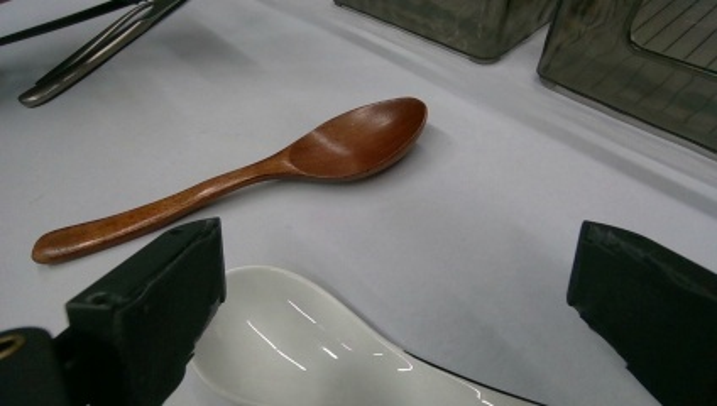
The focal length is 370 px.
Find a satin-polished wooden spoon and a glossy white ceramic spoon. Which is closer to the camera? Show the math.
Satin-polished wooden spoon: pixel (354, 146), depth ≈ 16.3 cm
Glossy white ceramic spoon: pixel (290, 351), depth ≈ 12.3 cm
Comparison: 12.3 < 16.3
Closer: glossy white ceramic spoon
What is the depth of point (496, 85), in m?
0.20
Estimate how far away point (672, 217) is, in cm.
13.7
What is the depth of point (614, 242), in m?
0.07
